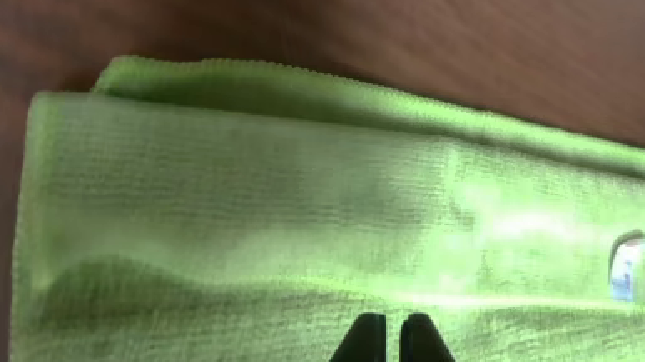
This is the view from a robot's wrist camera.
Point (x=363, y=347) is at a depth of 79 mm.
Seen from the camera, point (x=81, y=85) lies at a depth of 160 mm.
Of point (x=74, y=261) and point (x=610, y=14), the more distant from the viewpoint is point (x=610, y=14).
The estimated depth of point (x=271, y=89) from the camera is 178 mm.
In this image, the depth of point (x=578, y=236) is roughly 240 mm.
The distance between the lens and point (x=239, y=242) is 159 mm.
distance from point (x=271, y=89) to point (x=363, y=347) is roughly 115 mm
